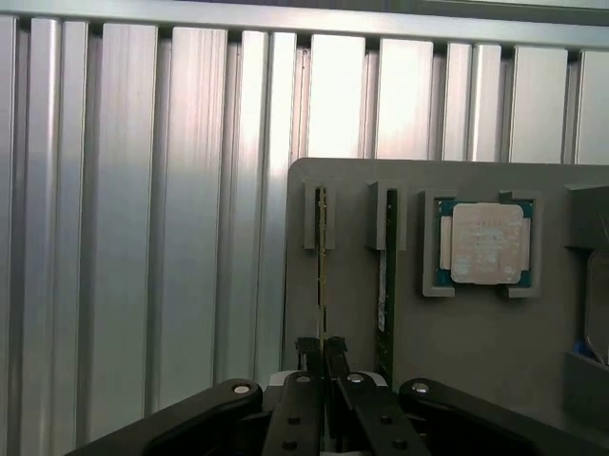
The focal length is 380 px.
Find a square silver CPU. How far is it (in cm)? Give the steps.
Pixel: (487, 242)
Endpoints: (487, 284), (491, 203)
Size in the image = √((491 - 487)² + (284 - 203)²) = 81 px
Actual size ≈ 4.3 cm
Depth = focal length × actual size / size in the image = 380 × 4.3 / 81 = 20.2 cm
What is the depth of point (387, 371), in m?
0.190
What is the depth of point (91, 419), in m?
0.218
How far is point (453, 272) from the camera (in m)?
0.198
